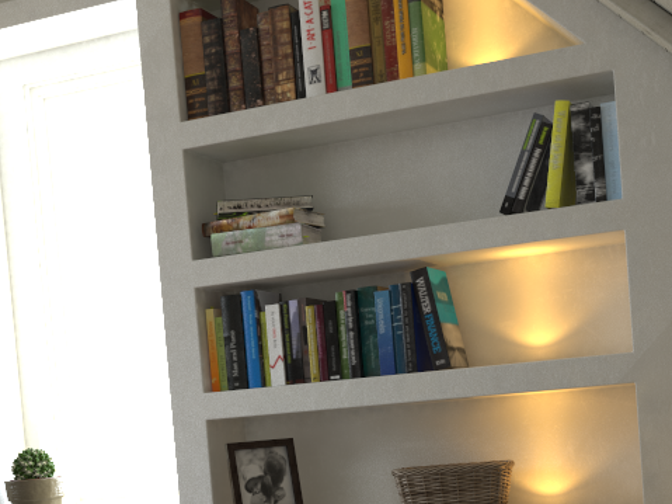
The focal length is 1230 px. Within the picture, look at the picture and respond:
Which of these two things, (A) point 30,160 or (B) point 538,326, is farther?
(A) point 30,160

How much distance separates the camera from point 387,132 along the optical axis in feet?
10.1

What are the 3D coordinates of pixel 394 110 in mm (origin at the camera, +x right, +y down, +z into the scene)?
(133, -310, 2871)

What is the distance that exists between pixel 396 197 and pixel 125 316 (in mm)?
928

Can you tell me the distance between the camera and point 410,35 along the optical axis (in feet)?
9.53

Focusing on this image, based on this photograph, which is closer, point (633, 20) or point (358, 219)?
point (633, 20)

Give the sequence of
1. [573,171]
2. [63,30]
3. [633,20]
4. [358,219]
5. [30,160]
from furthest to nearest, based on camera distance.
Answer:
[30,160], [63,30], [358,219], [573,171], [633,20]

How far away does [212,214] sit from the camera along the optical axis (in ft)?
10.4

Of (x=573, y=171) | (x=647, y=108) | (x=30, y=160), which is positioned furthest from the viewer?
(x=30, y=160)

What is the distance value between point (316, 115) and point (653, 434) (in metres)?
1.06

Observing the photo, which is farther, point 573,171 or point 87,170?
point 87,170

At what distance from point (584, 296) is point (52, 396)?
1.55 metres

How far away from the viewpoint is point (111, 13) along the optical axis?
327 cm

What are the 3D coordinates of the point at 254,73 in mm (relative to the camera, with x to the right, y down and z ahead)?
(-192, -412, 3058)

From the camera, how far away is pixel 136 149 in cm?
356

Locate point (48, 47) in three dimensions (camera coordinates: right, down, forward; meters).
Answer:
(-0.77, -0.54, 3.48)

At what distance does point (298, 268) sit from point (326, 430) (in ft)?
1.43

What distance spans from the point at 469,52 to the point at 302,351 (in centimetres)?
80

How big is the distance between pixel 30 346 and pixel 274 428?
0.78 meters

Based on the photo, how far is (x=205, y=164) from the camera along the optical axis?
3.17 metres

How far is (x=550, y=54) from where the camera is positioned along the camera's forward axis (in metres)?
2.74

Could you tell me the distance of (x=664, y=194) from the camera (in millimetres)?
2613

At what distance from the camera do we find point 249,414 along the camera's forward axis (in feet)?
9.65
